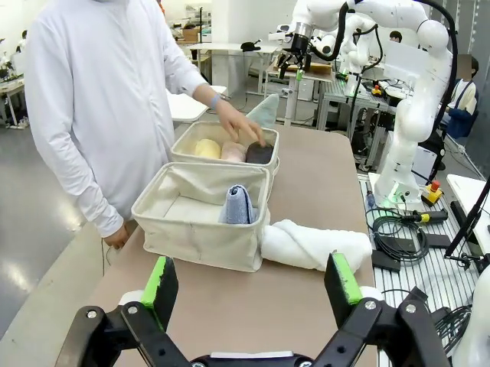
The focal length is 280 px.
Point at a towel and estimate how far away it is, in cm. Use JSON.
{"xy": [289, 244], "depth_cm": 57.1}
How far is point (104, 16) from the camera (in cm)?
52.7
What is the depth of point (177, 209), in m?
0.734
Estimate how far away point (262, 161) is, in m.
0.787
